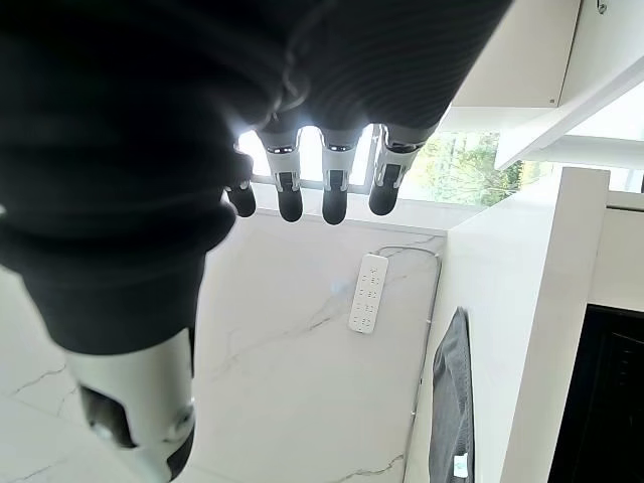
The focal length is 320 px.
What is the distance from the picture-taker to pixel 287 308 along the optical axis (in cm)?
88.5

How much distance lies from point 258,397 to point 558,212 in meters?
0.849

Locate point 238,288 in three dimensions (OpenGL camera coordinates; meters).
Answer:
(-0.206, -0.085, -0.921)

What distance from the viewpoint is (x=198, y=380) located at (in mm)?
953

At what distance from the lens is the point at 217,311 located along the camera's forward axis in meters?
0.938

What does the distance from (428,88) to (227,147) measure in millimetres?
49

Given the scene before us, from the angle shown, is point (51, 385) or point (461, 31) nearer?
point (461, 31)

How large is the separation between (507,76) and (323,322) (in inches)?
25.34

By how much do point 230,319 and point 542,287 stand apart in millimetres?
798

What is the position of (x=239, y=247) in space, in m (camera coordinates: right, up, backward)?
(-0.203, 0.035, -0.919)

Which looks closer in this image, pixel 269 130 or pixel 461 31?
pixel 461 31

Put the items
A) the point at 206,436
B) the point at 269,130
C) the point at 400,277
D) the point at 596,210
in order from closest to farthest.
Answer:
the point at 269,130, the point at 596,210, the point at 400,277, the point at 206,436

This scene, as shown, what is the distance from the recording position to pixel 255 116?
64 millimetres

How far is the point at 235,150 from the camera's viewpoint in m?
0.065

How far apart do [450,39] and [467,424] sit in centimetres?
40.2

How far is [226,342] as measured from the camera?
931mm

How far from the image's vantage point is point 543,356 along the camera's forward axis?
0.918 feet

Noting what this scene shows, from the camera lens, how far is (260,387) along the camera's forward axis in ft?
2.969

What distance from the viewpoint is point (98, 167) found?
0.154 feet

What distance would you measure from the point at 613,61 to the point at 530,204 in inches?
5.61

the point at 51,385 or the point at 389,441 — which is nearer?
the point at 389,441

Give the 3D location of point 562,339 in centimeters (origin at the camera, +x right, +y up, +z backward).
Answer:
(22.1, -7.0, -27.9)

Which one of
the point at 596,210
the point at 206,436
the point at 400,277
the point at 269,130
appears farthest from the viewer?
the point at 206,436
